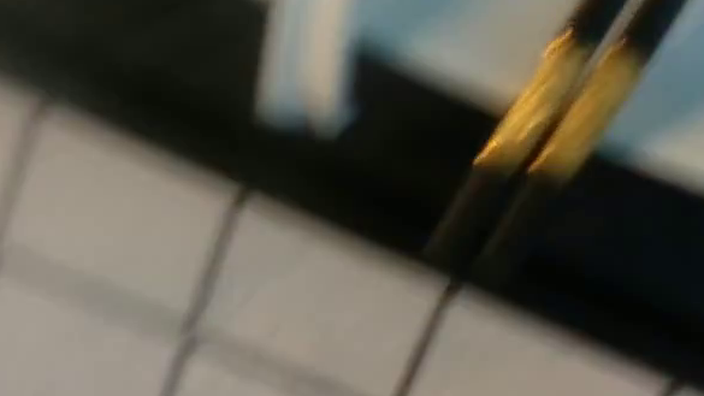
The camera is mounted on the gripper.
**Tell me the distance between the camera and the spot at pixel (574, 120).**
About 19.5 centimetres

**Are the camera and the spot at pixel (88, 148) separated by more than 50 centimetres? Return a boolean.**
False

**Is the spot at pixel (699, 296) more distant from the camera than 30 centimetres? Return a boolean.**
False

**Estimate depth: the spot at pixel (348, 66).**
About 20.8 centimetres

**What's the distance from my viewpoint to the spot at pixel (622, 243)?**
About 21.0 centimetres

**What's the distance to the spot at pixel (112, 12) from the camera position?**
About 21.6 centimetres

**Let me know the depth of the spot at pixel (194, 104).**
About 21.8 centimetres

